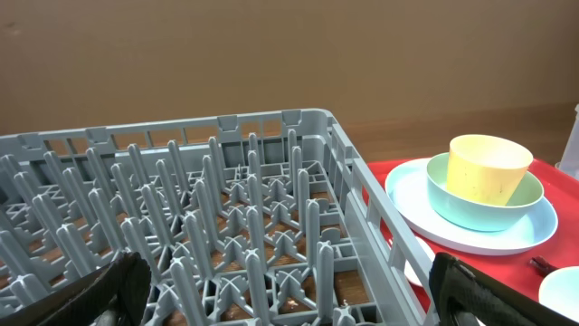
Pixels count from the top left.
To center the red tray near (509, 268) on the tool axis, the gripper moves twenty-two centimetres to the right and fifteen centimetres down.
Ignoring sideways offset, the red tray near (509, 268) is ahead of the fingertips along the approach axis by fourteen centimetres.
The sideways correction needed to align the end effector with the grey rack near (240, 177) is eight centimetres to the left.
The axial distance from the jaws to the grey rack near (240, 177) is thirty-one centimetres.
